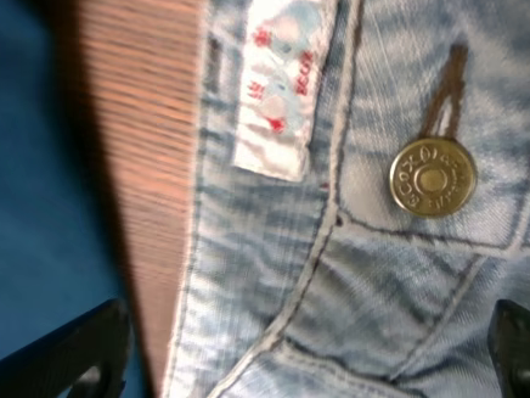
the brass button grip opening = 21 millimetres
